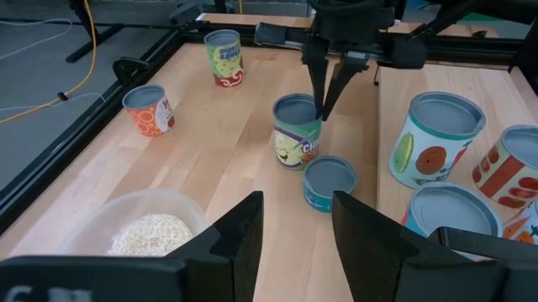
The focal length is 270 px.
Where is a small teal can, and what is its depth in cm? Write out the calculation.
Position in the image: (329, 176)
Opposite edges: (306, 200), (346, 163)
Apparent span = sqrt((346 - 306)^2 + (200 - 163)^2) = 54 px
Actual span: about 7.0 cm
Distance from the camera = focal length * actual span / apparent span = 270 * 7.0 / 54 = 35.0 cm
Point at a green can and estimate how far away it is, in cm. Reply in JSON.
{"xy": [298, 125], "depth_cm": 33.3}
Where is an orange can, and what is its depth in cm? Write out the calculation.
Position in the image: (146, 104)
Opposite edges: (139, 86), (157, 135)
Apparent span = sqrt((157 - 139)^2 + (135 - 86)^2) = 52 px
Actual span: about 8.2 cm
Distance from the camera = focal length * actual span / apparent span = 270 * 8.2 / 52 = 42.6 cm
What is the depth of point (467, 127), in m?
0.252
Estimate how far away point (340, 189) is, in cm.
32.5
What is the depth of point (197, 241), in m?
0.065
